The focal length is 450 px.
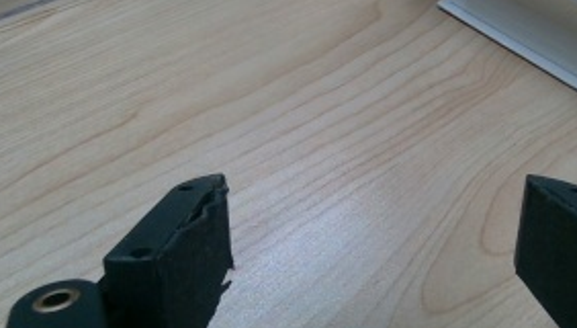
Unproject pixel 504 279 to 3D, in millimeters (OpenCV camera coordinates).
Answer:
(67, 36, 130)

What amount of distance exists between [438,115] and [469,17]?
74mm

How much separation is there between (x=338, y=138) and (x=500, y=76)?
83 mm

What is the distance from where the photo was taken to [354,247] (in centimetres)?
14.0

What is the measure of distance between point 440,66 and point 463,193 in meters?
0.07

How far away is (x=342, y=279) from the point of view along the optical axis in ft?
0.44

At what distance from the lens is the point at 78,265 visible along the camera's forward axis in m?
0.14

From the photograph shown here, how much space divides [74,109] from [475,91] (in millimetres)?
166

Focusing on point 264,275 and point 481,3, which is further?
point 481,3

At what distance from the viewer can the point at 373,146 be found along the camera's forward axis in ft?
0.55

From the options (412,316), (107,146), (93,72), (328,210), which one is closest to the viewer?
(412,316)

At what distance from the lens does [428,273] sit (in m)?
0.13

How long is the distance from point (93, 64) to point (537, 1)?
0.638 feet

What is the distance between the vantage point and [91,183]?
0.533 ft

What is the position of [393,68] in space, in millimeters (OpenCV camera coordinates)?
(47, -43, 197)

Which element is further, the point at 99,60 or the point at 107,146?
the point at 99,60

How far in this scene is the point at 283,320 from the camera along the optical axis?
0.13 metres

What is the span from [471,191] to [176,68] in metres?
0.13

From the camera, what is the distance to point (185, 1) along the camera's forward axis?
23.7 cm

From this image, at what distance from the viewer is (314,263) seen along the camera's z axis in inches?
5.42

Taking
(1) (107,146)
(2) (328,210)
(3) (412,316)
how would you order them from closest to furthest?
1. (3) (412,316)
2. (2) (328,210)
3. (1) (107,146)

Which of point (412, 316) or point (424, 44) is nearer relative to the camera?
point (412, 316)

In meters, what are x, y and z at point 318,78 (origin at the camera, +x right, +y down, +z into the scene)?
(0.013, -0.037, 0.194)
